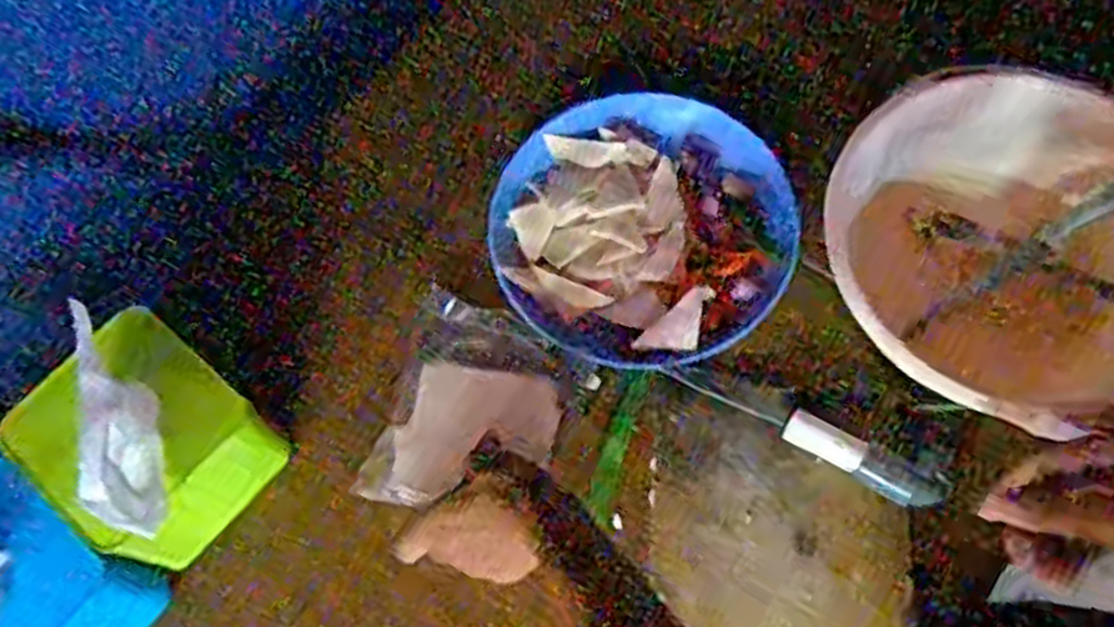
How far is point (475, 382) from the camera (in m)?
0.654
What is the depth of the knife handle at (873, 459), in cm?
60.5
